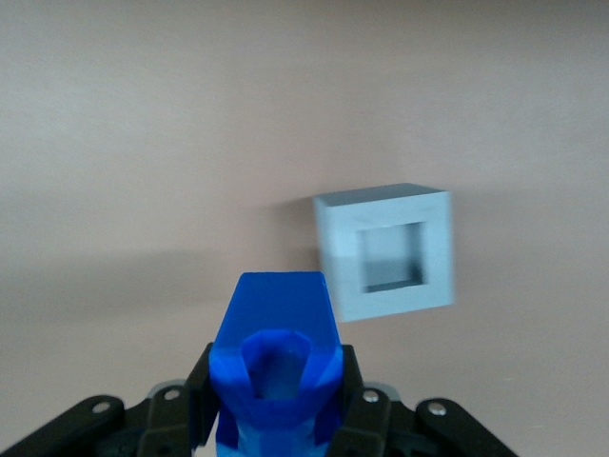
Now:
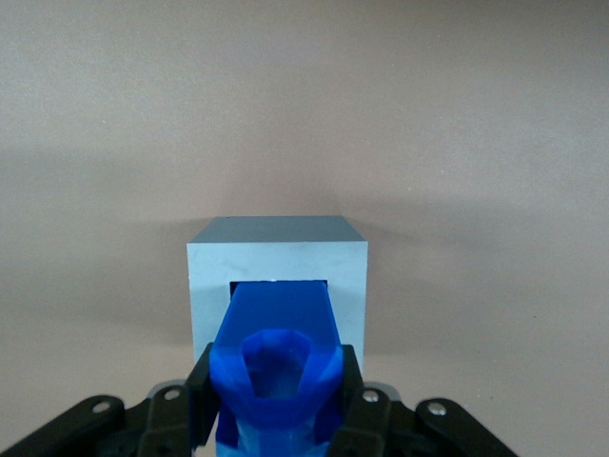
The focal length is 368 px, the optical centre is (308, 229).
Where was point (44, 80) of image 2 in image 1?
[184, 106]
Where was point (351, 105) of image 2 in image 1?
[409, 99]
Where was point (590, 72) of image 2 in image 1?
[580, 54]
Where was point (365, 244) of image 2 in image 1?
[446, 194]
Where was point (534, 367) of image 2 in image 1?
[561, 285]
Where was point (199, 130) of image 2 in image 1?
[299, 131]
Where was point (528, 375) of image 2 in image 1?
[557, 292]
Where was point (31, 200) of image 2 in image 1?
[178, 198]
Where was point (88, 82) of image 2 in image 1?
[215, 104]
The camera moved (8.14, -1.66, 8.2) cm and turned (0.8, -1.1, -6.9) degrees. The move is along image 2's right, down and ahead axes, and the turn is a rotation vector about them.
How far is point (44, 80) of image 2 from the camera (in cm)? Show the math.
Same point in image 1: (184, 106)
Lens distortion: small
Corrected for the turn = (184, 106) rotated by (-0.8, 1.1, 6.9) degrees = (208, 99)
Parallax in x = 208 - 44 = 164 px
Pixels from centre = 208 - 308 = -100 px
Depth = (focal length * move right - pixels from centre * move ahead) / parallax = (368 * 8.14 - (-100) * 8.2) / 164 = (2995.52 - (-820)) / 164 = 3815.52 / 164 = 23.3 cm
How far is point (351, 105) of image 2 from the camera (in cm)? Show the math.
Same point in image 1: (409, 99)
Lens distortion: small
Corrected for the turn = (409, 99) rotated by (-0.8, 1.1, 6.9) degrees = (431, 117)
Parallax in x = 431 - 351 = 80 px
Pixels from centre = 431 - 308 = 123 px
Depth = (focal length * move right - pixels from centre * move ahead) / parallax = (368 * 8.14 - 123 * 8.2) / 80 = (2995.52 - 1008.6) / 80 = 1986.92 / 80 = 24.8 cm
